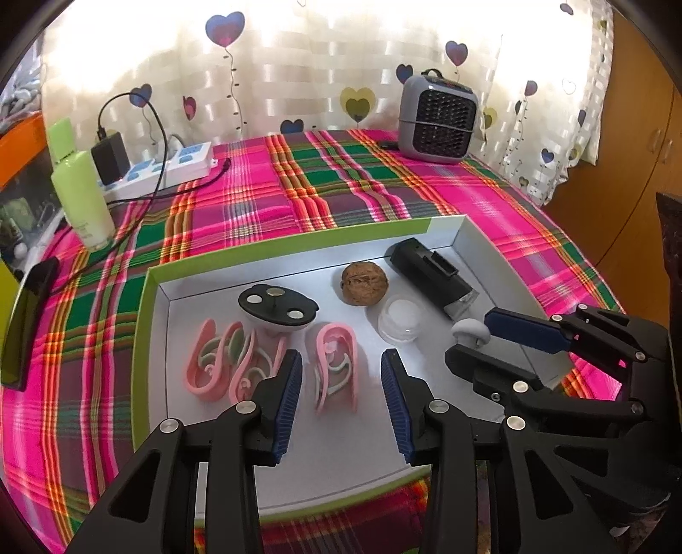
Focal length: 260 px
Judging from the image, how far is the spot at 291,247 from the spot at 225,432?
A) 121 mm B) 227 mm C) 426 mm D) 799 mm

A)

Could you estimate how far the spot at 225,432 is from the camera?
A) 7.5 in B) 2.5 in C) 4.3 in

B)

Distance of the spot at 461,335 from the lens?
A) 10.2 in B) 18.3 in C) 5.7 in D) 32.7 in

C)

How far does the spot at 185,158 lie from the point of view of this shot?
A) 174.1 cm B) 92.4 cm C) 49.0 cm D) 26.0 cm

D)

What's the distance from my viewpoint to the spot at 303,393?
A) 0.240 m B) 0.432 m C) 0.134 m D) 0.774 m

C)

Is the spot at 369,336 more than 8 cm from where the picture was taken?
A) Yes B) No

A)

